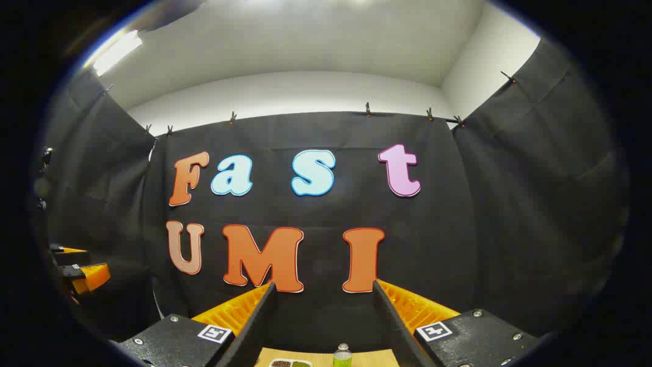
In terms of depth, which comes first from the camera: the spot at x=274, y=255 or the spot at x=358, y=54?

The spot at x=274, y=255.

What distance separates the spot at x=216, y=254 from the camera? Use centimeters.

~69.3 cm.

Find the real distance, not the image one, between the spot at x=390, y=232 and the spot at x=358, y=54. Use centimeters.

~271.6 cm.

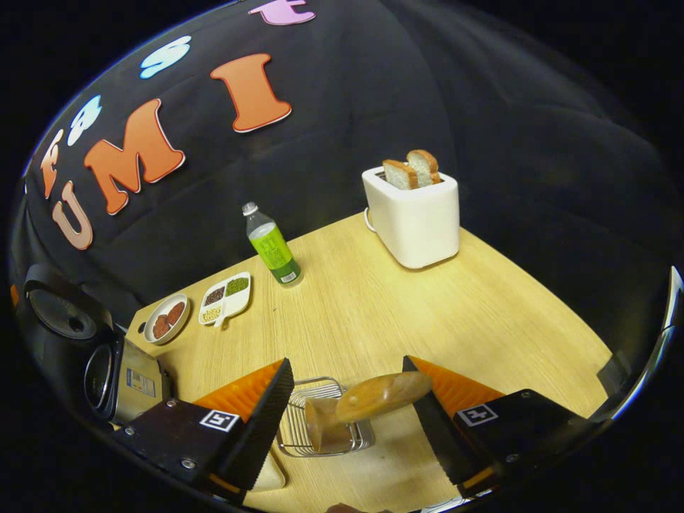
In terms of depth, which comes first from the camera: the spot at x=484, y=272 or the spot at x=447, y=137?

The spot at x=484, y=272.

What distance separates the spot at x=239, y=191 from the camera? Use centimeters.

~57.0 cm.

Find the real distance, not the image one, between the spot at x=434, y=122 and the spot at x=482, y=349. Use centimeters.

~70.4 cm.

